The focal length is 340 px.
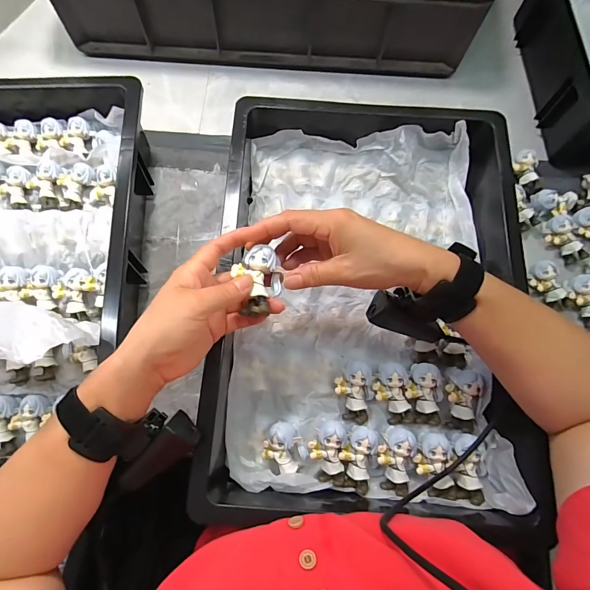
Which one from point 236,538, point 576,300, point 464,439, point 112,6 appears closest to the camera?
point 236,538

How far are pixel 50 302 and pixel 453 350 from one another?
0.427 meters

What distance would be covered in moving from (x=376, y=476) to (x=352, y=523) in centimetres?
11.1

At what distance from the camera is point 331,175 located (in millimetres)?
445

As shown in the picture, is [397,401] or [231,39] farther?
[231,39]

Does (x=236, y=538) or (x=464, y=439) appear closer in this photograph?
(x=236, y=538)

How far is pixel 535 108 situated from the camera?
0.495 metres

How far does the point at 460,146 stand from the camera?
0.420 metres

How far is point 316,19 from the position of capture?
46.5 cm

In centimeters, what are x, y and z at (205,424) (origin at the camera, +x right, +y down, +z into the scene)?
(-7.9, 11.4, 28.8)

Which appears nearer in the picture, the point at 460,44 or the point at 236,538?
the point at 236,538

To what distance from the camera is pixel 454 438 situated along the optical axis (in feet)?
1.121

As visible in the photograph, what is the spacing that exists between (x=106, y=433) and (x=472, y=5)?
59.2 cm

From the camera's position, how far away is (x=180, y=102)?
494 millimetres

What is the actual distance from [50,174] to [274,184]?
0.255 metres

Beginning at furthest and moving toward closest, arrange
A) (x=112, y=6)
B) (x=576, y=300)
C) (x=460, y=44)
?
(x=460, y=44), (x=112, y=6), (x=576, y=300)

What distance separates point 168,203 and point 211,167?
7.6 cm

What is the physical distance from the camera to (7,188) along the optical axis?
0.380 meters

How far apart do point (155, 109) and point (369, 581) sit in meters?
0.566

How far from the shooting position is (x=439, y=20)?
46.1 cm

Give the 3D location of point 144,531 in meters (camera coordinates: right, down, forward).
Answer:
(-0.218, 0.341, 0.457)

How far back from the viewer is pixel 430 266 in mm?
274

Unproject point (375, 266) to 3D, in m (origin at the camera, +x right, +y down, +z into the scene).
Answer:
(0.060, -0.021, 0.271)
